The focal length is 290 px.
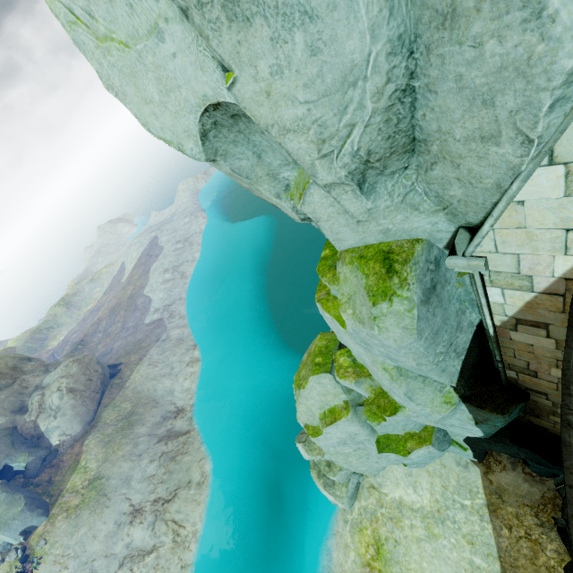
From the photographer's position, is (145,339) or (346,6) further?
(145,339)

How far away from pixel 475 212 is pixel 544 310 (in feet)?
5.85

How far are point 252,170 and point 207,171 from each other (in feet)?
231

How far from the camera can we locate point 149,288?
43.2 meters

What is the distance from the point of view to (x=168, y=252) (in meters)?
48.8

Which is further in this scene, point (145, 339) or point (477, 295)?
point (145, 339)

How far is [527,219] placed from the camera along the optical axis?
2.82m

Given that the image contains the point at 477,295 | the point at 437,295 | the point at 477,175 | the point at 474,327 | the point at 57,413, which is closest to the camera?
the point at 477,175

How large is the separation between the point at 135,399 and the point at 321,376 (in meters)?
24.7

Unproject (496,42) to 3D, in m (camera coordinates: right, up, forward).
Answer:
(1.32, 1.54, 1.80)

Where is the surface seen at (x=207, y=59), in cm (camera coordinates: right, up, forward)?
(-81, 231, 291)

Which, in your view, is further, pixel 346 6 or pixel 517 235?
pixel 517 235

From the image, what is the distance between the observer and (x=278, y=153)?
427cm

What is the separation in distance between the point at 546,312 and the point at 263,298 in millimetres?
33488

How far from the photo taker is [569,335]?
271 centimetres

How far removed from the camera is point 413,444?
10.9 meters

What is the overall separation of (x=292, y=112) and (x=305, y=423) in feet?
41.3

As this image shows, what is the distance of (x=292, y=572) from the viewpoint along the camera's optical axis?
17.6 meters

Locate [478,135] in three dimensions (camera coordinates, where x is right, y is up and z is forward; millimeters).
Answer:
(1650, 1296, 2461)

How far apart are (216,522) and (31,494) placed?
1405cm

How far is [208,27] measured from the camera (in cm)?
244

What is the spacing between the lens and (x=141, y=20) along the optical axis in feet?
9.81

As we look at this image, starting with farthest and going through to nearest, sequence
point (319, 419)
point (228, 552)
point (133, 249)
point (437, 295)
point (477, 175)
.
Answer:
1. point (133, 249)
2. point (228, 552)
3. point (319, 419)
4. point (437, 295)
5. point (477, 175)
